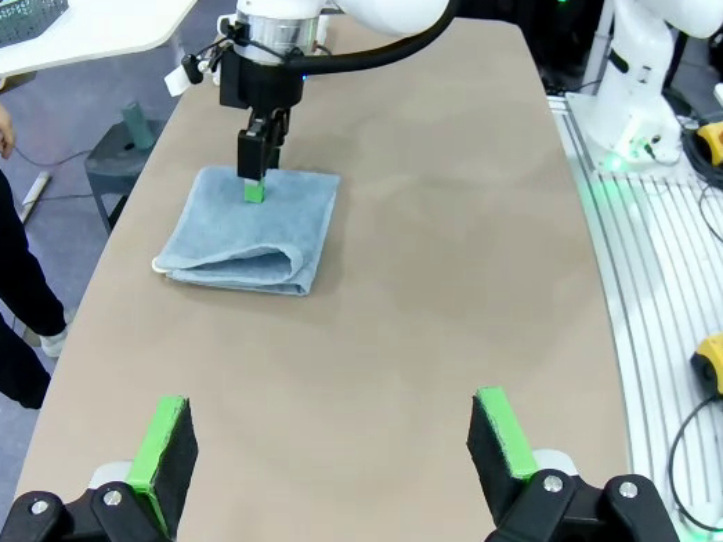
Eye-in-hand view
From this vantage point, how far off is the point at (119, 104)? No need to be exact. Tell me briefly. Answer: 91 in.
Who's farther from the camera here, the point at (38, 523) or the point at (201, 264)? Tell me briefly. Answer: The point at (201, 264), by depth.
depth check: the point at (398, 156) vs the point at (520, 405), which is farther
Tell me briefly. Answer: The point at (398, 156) is the farther one.
How long would a straight line from the point at (386, 351) to the point at (201, 264) be? No need to be exact. Tell me briefly. Answer: 9 in or so.
